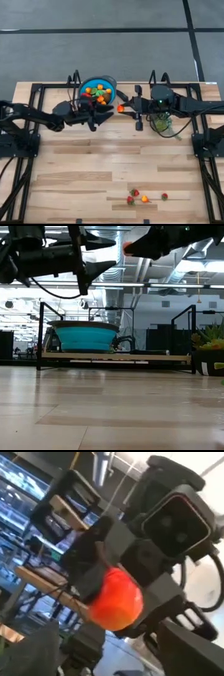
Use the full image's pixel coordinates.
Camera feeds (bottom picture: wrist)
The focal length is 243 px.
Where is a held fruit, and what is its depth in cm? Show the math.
Pixel: (112, 598)
Edge pixels: (104, 628), (131, 577)
Apparent span = sqrt((131 - 104)^2 + (628 - 577)^2) = 58 px
Physical span ≈ 3.0 cm
Distance = focal length * physical span / apparent span = 243 * 3.0 / 58 = 12.6 cm
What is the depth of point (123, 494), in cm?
417.6
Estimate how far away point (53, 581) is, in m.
1.966
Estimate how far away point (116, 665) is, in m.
3.356
